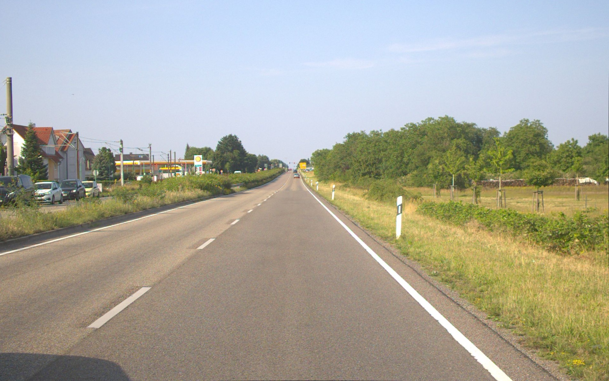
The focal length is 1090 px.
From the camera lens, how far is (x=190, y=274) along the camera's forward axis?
17976 millimetres

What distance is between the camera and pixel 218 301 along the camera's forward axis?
14.2 m

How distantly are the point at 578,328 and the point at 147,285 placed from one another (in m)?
7.04

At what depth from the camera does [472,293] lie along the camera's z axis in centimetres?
1587

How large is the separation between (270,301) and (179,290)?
2.00m

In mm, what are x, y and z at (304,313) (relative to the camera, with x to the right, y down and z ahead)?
(20, 1493, 12865)

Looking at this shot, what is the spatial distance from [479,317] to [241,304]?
2.99m

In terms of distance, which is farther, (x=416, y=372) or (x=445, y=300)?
(x=445, y=300)

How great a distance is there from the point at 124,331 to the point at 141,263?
920 centimetres

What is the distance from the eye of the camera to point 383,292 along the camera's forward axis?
15450 millimetres

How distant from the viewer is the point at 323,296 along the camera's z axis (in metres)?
14.9

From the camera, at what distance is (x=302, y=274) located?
59.5 ft

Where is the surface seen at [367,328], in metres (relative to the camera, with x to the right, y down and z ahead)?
(0.70, 1.51, 11.68)

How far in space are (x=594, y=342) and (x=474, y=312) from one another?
122 inches

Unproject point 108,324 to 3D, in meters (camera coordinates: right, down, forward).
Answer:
(-2.12, 1.48, 11.84)

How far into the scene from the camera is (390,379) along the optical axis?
8735 millimetres

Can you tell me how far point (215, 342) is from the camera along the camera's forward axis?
10566 millimetres

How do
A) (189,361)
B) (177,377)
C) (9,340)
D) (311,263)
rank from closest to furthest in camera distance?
(177,377)
(189,361)
(9,340)
(311,263)

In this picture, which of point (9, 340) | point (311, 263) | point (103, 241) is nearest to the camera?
point (9, 340)

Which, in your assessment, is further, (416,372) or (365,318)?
(365,318)

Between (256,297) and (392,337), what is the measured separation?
3.98 m

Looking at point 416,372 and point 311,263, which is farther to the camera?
point 311,263

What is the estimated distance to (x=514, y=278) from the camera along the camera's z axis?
17592 mm
